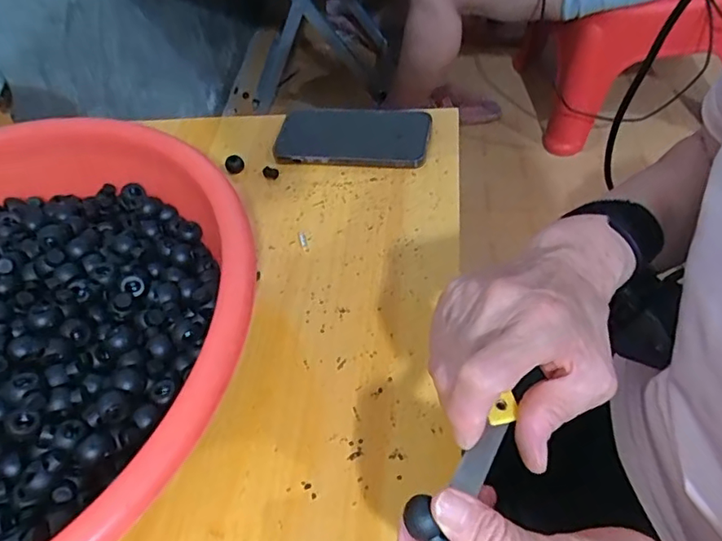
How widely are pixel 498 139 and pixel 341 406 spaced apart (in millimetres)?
924

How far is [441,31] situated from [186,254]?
76.5 cm

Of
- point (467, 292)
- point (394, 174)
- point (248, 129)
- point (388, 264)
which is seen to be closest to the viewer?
point (467, 292)

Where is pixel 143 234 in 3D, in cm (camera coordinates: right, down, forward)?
(-15.2, -2.5, 37.9)

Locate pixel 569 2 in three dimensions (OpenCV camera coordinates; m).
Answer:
(0.343, -0.441, 0.890)

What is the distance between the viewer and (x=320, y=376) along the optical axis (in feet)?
1.225

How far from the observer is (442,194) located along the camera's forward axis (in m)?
0.460

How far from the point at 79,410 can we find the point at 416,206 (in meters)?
0.289

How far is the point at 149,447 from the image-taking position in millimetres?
245

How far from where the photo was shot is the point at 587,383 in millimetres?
247

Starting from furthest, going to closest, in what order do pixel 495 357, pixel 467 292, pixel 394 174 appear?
pixel 394 174
pixel 467 292
pixel 495 357

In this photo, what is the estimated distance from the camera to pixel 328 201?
471mm

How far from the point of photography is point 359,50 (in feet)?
4.216

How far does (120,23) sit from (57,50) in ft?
0.508

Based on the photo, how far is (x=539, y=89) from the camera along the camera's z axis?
1.171m

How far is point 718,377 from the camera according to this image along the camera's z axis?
23.3 cm

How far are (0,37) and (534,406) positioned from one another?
739 millimetres

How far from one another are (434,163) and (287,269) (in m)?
0.165

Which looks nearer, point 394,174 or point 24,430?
point 24,430

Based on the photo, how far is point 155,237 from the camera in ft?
1.223

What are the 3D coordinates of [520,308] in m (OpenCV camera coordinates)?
(0.069, 0.016, 0.233)

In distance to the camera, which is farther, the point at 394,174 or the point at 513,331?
the point at 394,174

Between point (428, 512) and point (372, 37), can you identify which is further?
point (372, 37)
